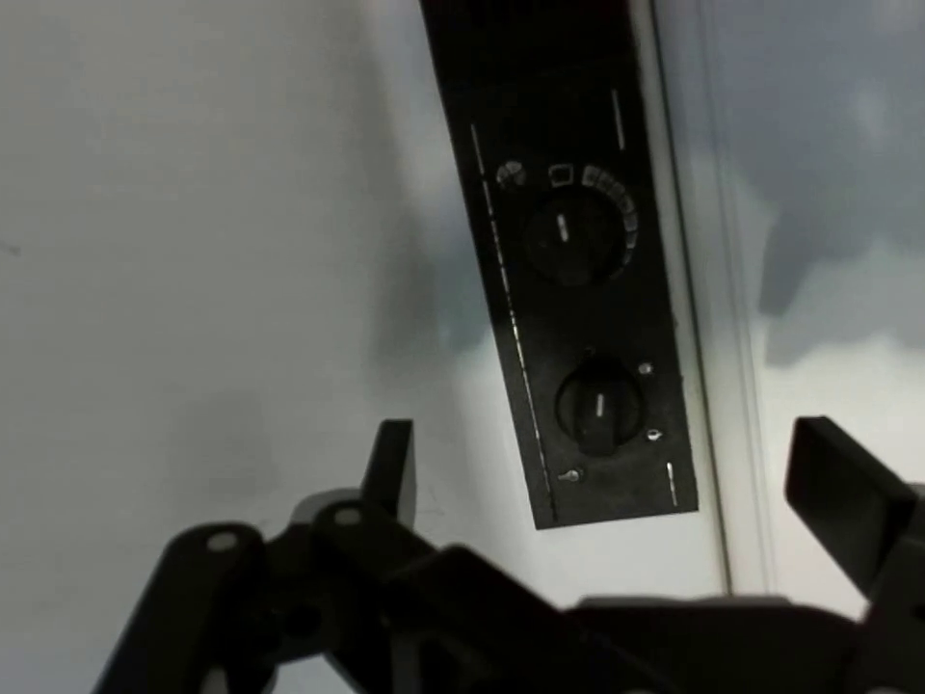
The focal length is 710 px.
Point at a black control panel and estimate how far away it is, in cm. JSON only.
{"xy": [601, 312], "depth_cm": 19.6}
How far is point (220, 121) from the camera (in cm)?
14.6
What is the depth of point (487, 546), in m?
0.22
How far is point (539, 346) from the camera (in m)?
0.20
